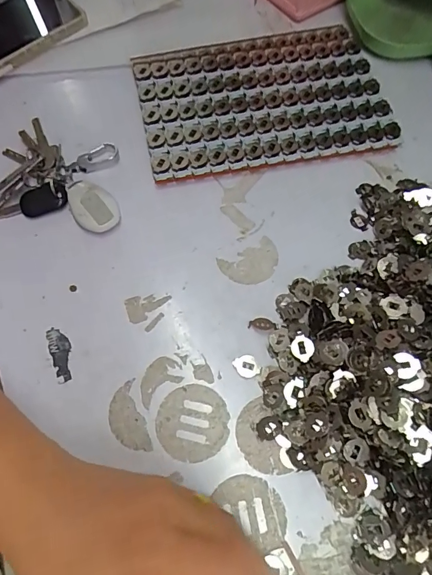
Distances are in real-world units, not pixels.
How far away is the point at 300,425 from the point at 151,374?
118 mm

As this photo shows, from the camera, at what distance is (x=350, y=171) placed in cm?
39.1

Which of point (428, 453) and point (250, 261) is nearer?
point (428, 453)

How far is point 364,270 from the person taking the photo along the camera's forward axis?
346 mm

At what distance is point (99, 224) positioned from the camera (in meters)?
0.358

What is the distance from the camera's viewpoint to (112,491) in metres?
0.218

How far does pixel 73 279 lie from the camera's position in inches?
13.58

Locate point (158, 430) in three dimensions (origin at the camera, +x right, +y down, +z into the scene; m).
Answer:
(-0.042, 0.106, 0.298)

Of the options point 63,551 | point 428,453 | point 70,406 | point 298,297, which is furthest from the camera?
point 298,297

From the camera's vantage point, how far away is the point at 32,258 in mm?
350

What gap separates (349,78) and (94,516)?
45.2cm

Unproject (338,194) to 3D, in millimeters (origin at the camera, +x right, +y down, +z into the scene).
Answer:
(114, -86, 377)

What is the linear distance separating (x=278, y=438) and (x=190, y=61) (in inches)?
14.88

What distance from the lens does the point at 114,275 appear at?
0.348 meters

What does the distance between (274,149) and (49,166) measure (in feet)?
0.707

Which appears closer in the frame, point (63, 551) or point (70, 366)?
point (63, 551)

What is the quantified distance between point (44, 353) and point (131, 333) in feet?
0.226

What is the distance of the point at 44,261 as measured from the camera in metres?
0.348

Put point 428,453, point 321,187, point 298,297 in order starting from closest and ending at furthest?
point 428,453, point 298,297, point 321,187

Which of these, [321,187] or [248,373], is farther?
[321,187]

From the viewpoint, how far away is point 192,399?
307mm

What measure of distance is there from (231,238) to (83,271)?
0.434 ft

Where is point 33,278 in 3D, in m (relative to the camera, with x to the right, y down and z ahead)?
(-0.155, -0.008, 0.342)
